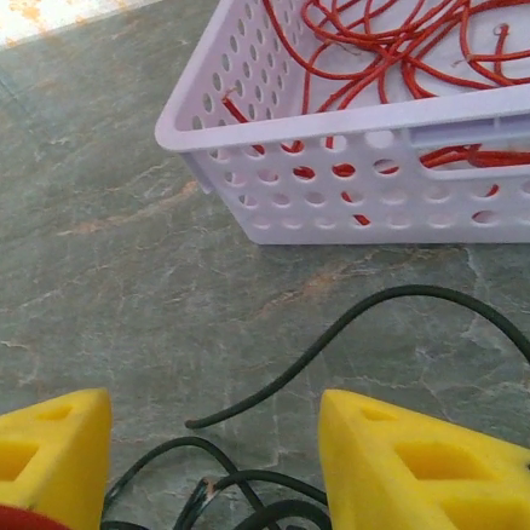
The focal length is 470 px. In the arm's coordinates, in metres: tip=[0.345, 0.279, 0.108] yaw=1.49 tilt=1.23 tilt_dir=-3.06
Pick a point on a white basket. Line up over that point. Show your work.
White basket: at (419, 203)
Spot straight below the gripper: (334, 511)
Gap right in the picture ≈ 0.056 m
Gap up in the picture ≈ 0.088 m
Picture right, in the arm's axes = (cos(yaw), sin(yaw)) = (cos(1.49), sin(1.49)) = (0.081, 0.997)
Picture up, in the arm's axes = (-sin(yaw), cos(yaw)) = (-0.997, 0.081)
Move = gap right × picture right + gap up × picture up = 0.056 × (0.081, 0.997) + 0.088 × (-0.997, 0.081) = (-0.083, 0.063) m
Goal = tip + move = (0.345, 0.279) + (-0.083, 0.063) = (0.262, 0.342) m
Length of the move = √((-0.083)² + 0.063²) = 0.104 m
Already lined up (within 0.02 m)? 0.104 ≥ 0.02, so no
